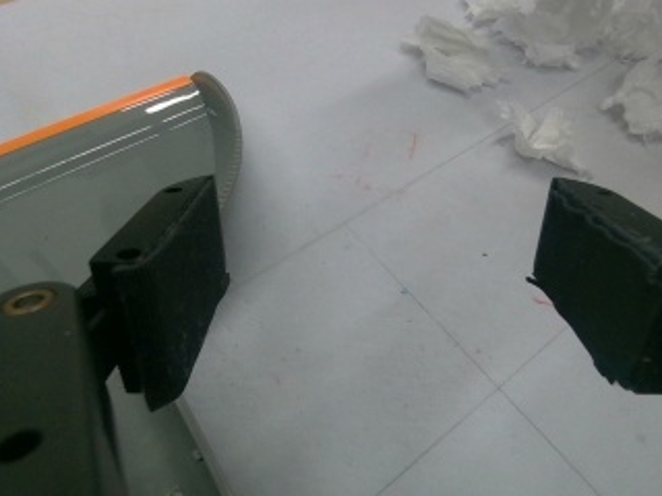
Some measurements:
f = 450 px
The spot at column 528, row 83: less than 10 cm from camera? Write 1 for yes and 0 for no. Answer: 0
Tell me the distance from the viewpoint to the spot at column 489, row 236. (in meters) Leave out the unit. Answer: 0.195
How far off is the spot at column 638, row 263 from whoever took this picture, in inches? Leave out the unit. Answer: 2.9
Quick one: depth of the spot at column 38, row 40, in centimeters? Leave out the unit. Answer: 29.4
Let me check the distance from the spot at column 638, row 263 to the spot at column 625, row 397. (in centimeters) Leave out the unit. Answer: 10.8
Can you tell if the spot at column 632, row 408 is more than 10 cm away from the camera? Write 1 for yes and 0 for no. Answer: 1
